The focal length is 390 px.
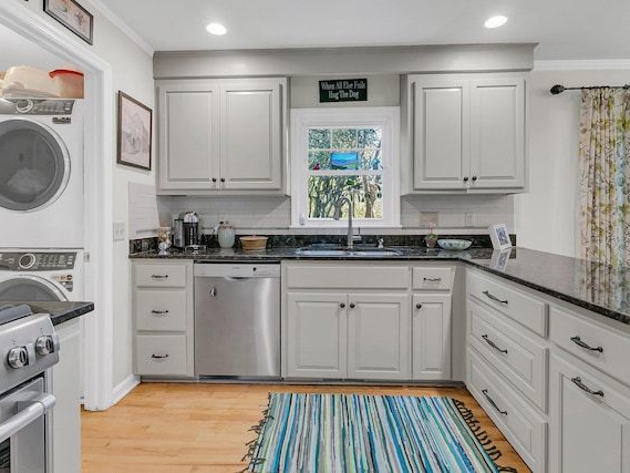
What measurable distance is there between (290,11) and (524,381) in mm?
2452

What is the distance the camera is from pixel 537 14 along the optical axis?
258cm

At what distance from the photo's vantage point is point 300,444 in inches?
80.9

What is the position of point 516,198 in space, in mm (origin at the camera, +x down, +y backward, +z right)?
(-319, -3403, 1707)

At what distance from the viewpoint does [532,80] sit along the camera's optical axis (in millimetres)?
3399

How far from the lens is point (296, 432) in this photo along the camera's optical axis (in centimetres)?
216

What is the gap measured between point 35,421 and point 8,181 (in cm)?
197

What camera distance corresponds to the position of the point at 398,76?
336cm

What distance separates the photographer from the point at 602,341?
1284mm

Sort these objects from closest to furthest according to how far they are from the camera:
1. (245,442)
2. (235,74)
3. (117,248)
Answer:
(245,442), (117,248), (235,74)

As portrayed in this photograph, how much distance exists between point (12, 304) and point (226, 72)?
2.46 metres

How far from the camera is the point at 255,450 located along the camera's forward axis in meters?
2.01

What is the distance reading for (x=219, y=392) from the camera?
8.78ft

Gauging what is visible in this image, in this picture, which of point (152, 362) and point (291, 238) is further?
point (291, 238)

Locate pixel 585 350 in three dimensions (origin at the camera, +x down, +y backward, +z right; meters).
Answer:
(0.39, -1.38, 0.92)

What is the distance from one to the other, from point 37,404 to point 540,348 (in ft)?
5.78

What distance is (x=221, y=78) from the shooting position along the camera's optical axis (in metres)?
3.07

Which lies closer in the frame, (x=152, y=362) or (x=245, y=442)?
(x=245, y=442)

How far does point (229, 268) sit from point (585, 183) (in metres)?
2.93

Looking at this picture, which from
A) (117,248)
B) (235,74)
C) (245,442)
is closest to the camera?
(245,442)

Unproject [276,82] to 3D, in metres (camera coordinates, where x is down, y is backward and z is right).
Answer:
(-1.20, -3.06, -0.30)

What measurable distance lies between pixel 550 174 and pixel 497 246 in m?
0.94

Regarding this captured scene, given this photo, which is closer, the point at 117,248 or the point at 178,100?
the point at 117,248
